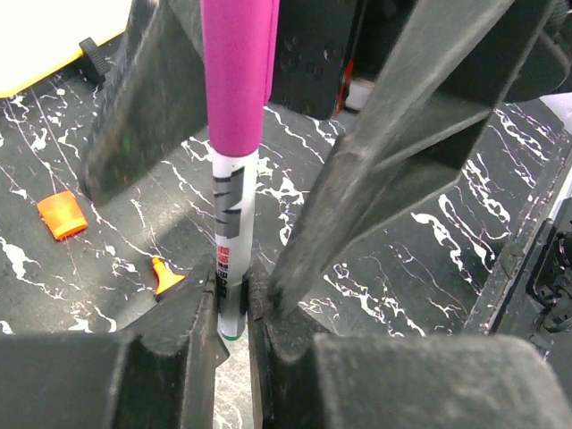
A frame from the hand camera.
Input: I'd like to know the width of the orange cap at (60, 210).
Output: 2.7 cm
